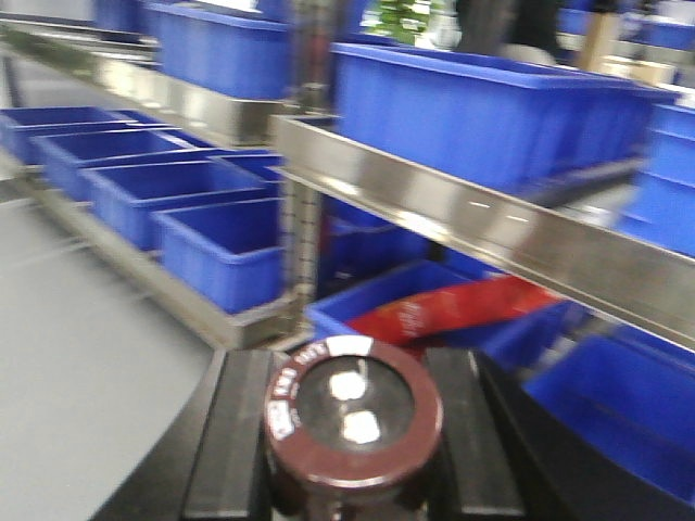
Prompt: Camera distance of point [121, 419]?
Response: I'd say 56.3 in.

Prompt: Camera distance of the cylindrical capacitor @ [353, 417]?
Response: I'd say 3.8 in.

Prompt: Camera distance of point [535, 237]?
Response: I'd say 27.5 in.

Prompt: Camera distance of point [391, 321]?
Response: I'd say 50.8 in.

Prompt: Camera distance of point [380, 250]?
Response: I'd say 63.2 in.

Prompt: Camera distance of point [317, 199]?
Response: I'd say 45.3 in.

